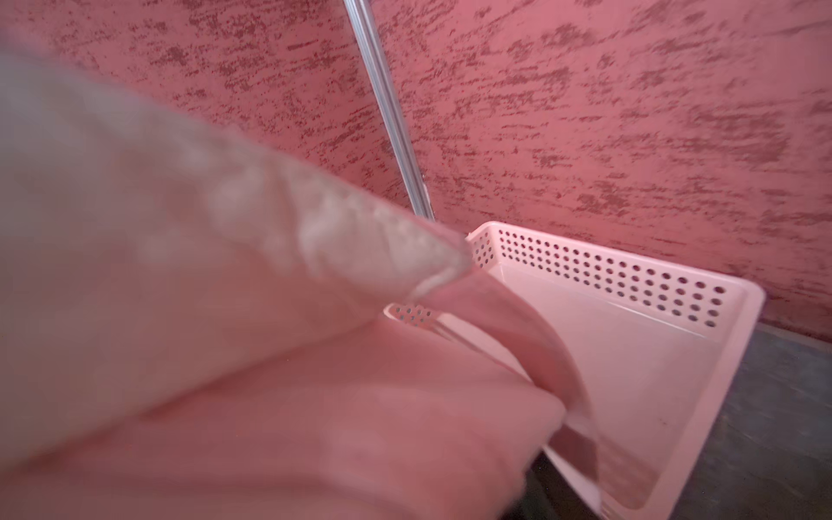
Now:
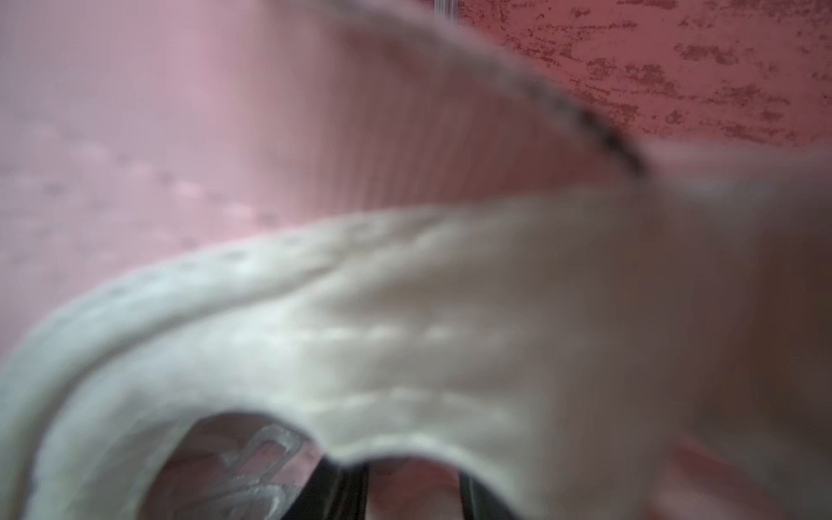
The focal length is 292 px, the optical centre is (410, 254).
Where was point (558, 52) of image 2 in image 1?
[479, 54]
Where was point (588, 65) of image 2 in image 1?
[508, 52]
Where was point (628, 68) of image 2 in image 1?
[544, 38]
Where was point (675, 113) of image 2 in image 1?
[603, 57]
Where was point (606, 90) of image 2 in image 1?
[533, 66]
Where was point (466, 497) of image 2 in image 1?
moved
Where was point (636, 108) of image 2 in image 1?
[566, 69]
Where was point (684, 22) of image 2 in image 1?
out of view
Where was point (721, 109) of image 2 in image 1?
[644, 34]
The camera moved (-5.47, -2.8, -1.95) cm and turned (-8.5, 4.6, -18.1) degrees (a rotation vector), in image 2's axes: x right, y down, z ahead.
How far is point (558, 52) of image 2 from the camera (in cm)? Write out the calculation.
Same point in image 1: (479, 54)
Lens distortion: small, but non-square pixels can throw off triangulation
Estimated depth ≈ 43.5 cm
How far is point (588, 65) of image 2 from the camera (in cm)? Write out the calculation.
Same point in image 1: (508, 52)
Lens distortion: small, but non-square pixels can throw off triangulation
Estimated depth ≈ 40.6 cm
